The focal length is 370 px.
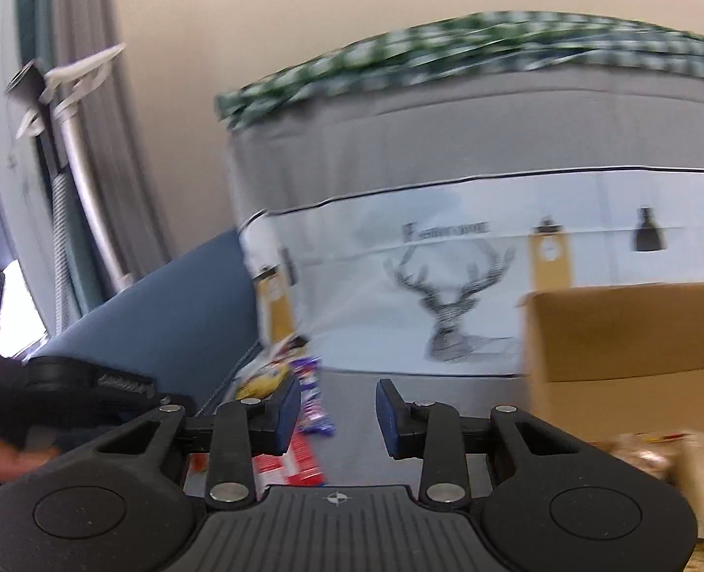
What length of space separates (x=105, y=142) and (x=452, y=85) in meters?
0.808

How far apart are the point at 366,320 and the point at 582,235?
0.353 meters

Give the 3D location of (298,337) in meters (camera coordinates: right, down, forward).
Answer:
(-0.086, 0.083, 0.579)

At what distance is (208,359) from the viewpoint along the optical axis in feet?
1.366

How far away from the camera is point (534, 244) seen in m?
0.485

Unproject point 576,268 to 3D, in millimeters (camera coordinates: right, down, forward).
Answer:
(326, -29, 460)

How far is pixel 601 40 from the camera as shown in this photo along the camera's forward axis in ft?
1.263

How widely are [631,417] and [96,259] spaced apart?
0.950 meters

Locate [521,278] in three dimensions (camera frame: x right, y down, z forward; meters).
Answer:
(0.246, -0.012, 0.492)

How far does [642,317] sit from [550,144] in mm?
310

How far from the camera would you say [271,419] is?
92 millimetres

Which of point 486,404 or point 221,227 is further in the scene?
point 221,227

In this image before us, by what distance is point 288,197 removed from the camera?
1.967 feet

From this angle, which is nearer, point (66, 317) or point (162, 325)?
point (162, 325)

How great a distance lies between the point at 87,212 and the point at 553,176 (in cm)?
86.3

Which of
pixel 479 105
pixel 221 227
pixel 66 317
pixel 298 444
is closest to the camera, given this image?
pixel 298 444

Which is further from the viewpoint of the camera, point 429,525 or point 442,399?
point 442,399

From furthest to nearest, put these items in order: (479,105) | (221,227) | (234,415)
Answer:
(221,227) → (479,105) → (234,415)

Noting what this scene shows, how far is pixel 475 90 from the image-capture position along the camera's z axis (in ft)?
1.577

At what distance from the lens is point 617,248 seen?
43.3 cm

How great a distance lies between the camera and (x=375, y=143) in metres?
0.547

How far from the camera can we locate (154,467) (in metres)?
0.058

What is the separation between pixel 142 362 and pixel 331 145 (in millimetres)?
428
